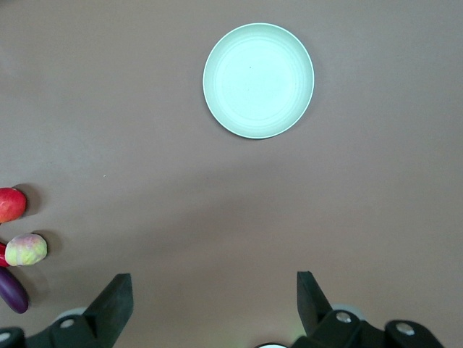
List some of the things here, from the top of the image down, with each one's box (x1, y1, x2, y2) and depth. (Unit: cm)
1. light green plate: [203, 23, 314, 138], 58.0 cm
2. red apple: [0, 188, 27, 223], 60.7 cm
3. green and pink fruit: [4, 233, 47, 266], 61.2 cm

